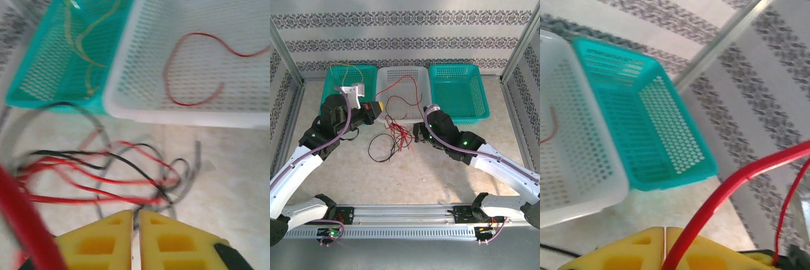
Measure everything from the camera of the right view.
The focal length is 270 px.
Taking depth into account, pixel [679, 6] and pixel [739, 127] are 38 centimeters apart.
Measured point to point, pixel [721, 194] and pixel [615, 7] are 62 centimeters apart.
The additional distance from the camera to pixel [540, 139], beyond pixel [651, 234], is 39 centimeters.
